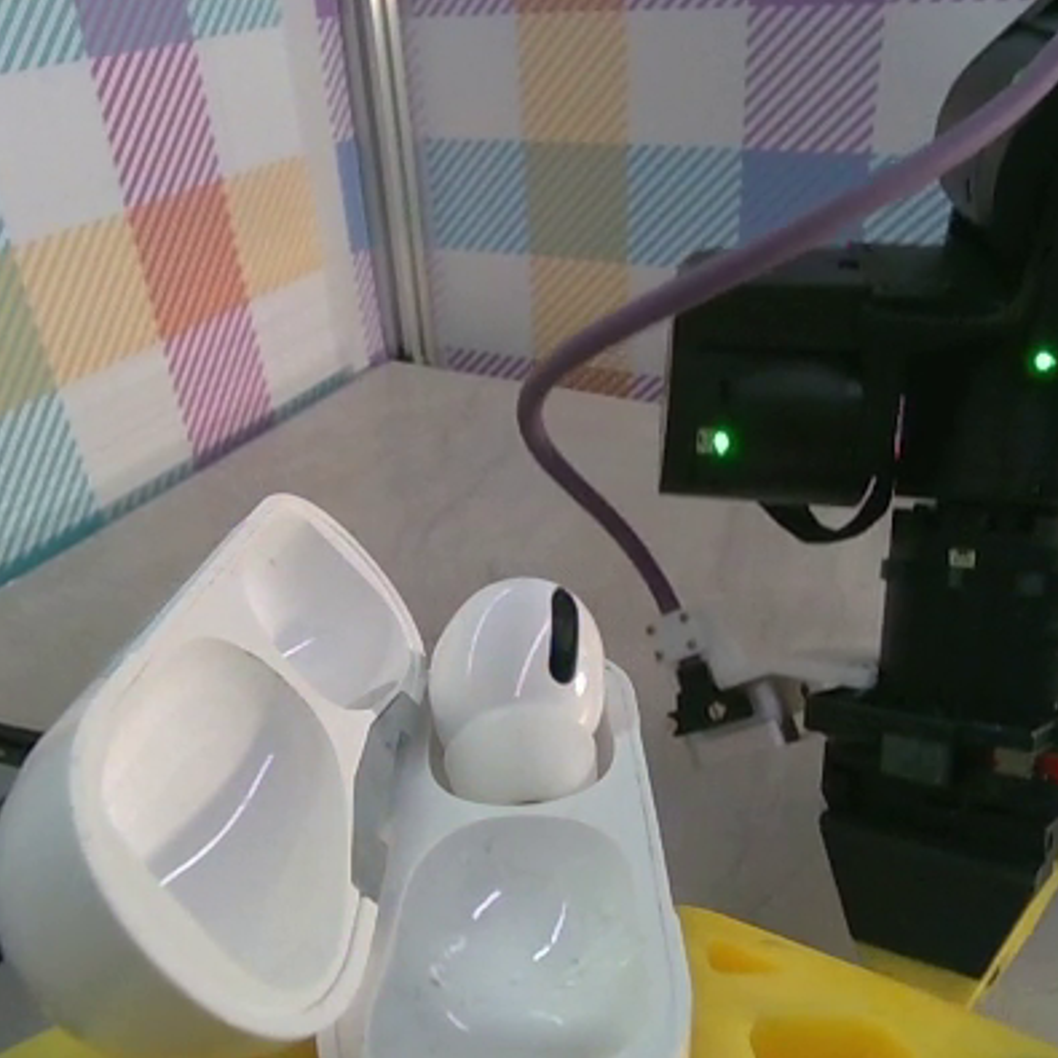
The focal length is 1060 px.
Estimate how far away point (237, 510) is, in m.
0.666
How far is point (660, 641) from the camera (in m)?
0.356
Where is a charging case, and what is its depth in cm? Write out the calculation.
Location: (242, 871)
Endpoints: (68, 711), (687, 1043)
Size in pixels = sqrt((687 - 68)**2 + (1043 - 711)**2) = 702 px
True size ~ 3.8 cm
Distance = focal length * true size / size in pixels = 1060 * 3.8 / 702 = 5.7 cm
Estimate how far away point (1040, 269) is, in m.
0.240
